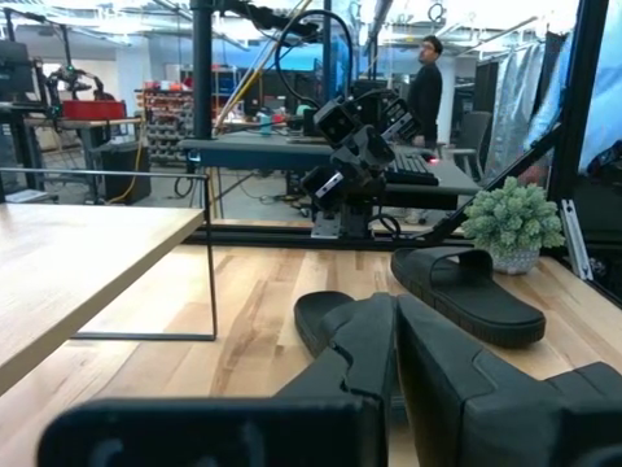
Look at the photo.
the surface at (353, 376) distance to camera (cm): 6.2
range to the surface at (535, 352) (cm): 44.8
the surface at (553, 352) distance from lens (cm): 44.5
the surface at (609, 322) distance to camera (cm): 50.1
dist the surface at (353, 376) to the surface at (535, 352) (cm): 47.2
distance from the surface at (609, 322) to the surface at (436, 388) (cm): 57.2
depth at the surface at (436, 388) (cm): 6.9
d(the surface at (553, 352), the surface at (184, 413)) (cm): 51.3
